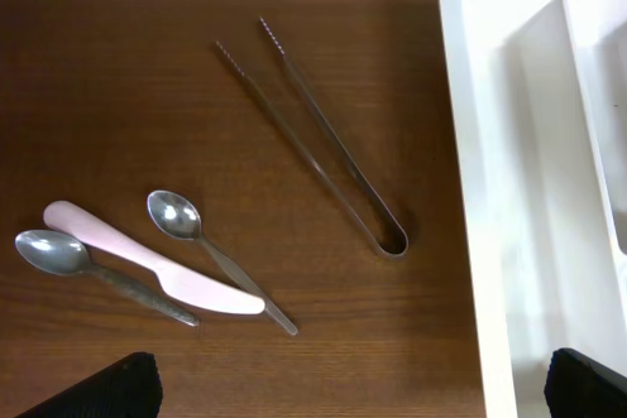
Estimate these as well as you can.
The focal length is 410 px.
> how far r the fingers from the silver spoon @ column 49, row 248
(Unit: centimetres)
27.4 cm
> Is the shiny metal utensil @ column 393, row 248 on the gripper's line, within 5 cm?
No
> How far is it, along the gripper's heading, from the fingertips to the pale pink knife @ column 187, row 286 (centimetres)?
16.9 cm
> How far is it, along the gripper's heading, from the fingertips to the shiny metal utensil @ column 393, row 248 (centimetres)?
19.2 cm
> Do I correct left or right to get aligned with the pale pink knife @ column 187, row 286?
Left
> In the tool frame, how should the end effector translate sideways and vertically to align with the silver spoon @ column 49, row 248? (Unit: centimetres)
Left by 20.7 cm, then down by 6.1 cm
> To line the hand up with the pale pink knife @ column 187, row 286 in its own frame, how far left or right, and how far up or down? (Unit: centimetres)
Left by 11.8 cm, then down by 9.0 cm
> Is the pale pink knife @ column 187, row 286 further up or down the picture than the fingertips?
Up
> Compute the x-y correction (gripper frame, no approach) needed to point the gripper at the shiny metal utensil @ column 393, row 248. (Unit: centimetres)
Right by 2.8 cm, then down by 7.2 cm
